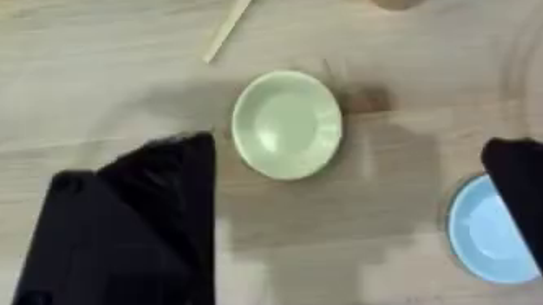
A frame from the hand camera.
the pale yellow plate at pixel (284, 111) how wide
Maybe 7.9 cm.
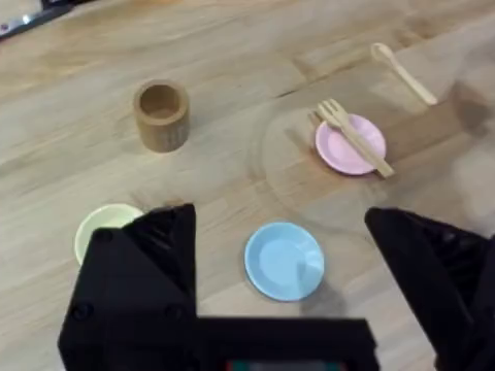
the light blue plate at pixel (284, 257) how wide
Maybe 7.8 cm.
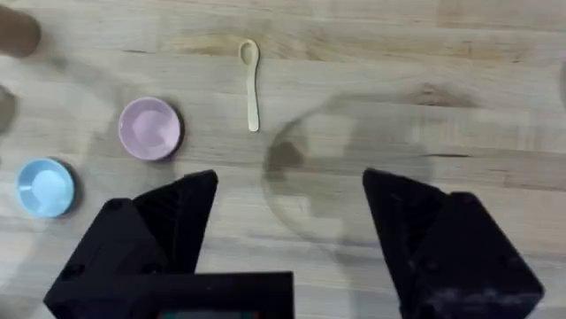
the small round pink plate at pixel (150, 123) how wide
Maybe 8.0 cm.
